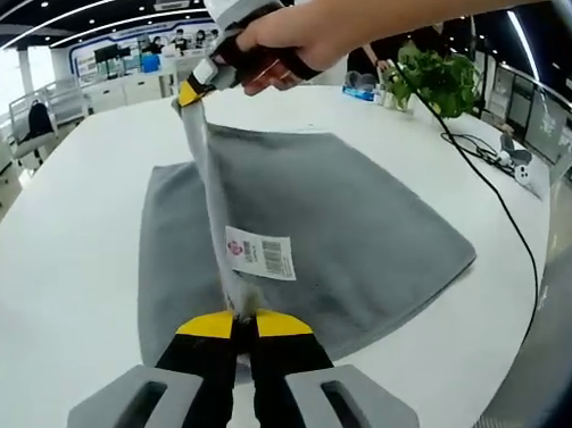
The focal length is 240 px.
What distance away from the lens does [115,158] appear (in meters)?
0.384

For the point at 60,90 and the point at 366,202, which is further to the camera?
the point at 60,90

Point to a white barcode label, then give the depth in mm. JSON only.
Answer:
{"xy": [262, 253], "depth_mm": 231}

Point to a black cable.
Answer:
(516,227)

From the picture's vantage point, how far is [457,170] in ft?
1.459

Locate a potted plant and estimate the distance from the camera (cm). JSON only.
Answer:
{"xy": [432, 77], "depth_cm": 60.2}

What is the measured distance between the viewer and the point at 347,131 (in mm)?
555

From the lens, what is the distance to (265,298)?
19.4 cm

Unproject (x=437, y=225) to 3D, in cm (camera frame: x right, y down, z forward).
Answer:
(21.2, 1.8, 28.9)

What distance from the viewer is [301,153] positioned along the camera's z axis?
1.385 ft

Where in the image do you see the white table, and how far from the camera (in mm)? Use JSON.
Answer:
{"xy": [57, 266], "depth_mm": 177}

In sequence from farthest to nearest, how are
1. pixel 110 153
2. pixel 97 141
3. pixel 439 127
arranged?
pixel 439 127 → pixel 97 141 → pixel 110 153

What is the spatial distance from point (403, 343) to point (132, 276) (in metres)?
0.253

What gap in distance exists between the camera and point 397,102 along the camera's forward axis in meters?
0.726

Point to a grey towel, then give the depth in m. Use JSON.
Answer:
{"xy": [353, 220], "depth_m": 0.284}

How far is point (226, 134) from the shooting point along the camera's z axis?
46.6 cm

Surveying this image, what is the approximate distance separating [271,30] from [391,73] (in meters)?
0.790

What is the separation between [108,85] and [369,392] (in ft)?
9.338

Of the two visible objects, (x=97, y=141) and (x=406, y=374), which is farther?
(x=97, y=141)

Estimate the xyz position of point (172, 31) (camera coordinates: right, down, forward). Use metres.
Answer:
(-2.699, -4.615, 4.267)

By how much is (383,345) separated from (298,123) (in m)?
0.525

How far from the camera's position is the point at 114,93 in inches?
70.93
